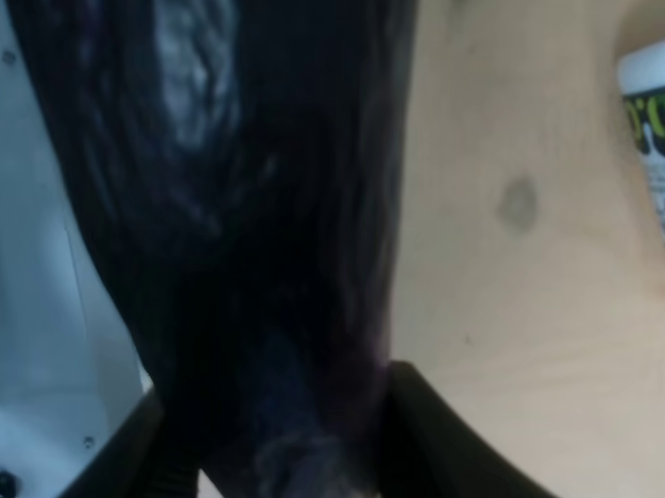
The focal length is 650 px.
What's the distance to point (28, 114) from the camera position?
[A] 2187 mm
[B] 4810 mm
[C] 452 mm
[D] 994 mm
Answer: [C]
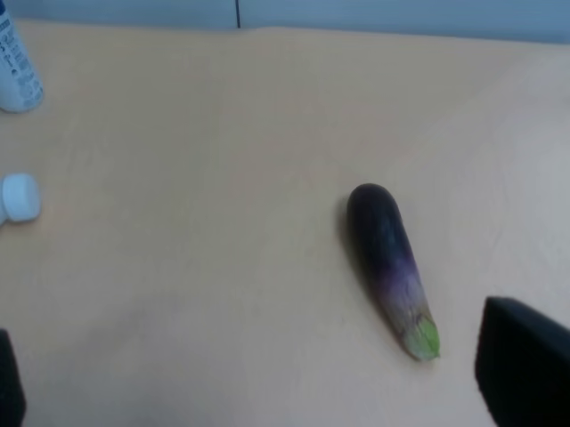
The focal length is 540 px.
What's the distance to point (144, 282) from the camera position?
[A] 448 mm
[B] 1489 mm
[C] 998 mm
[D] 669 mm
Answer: [A]
